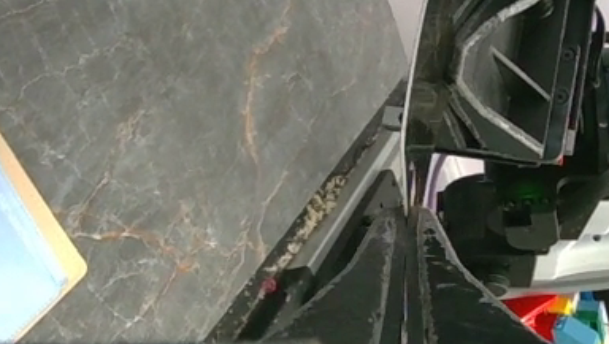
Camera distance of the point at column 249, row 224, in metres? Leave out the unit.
0.447

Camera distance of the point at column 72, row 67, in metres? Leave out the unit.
0.343

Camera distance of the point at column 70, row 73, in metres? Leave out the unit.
0.341

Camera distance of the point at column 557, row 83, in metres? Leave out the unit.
0.259

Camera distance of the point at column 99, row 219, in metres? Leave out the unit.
0.343

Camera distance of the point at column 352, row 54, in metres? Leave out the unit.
0.625

